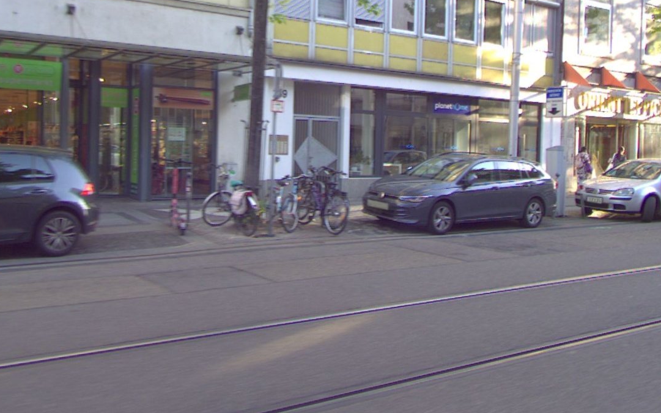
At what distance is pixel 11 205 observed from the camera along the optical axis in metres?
7.50

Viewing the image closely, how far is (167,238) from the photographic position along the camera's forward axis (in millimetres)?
9481

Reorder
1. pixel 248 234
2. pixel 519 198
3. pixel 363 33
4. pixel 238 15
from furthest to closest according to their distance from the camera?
pixel 363 33
pixel 238 15
pixel 519 198
pixel 248 234

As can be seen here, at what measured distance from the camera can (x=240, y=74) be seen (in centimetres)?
1465

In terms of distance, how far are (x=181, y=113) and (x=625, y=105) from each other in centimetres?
1811

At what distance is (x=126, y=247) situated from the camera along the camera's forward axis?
8577 mm

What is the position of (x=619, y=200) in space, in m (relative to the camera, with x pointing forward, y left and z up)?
(15.44, -6.86, 0.18)

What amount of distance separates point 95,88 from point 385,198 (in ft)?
23.4

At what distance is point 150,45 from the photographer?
38.1ft

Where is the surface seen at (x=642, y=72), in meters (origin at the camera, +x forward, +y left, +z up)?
(25.71, -12.54, 5.31)

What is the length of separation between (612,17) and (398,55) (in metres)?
11.3

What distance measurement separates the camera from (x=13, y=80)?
1181 centimetres

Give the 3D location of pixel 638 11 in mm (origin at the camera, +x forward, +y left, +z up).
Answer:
(25224, -12253, 7583)

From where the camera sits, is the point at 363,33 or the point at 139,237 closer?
the point at 139,237

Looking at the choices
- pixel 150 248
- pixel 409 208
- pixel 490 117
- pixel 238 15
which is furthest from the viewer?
pixel 490 117

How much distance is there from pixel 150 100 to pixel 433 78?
8.84 metres

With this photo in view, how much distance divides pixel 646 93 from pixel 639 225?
49.5ft

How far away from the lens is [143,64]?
43.3 feet

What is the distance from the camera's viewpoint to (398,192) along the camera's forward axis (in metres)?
11.7

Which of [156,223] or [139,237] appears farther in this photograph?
[156,223]

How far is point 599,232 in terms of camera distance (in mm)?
11915

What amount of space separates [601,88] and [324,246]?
18747mm

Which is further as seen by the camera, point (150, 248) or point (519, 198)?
point (519, 198)
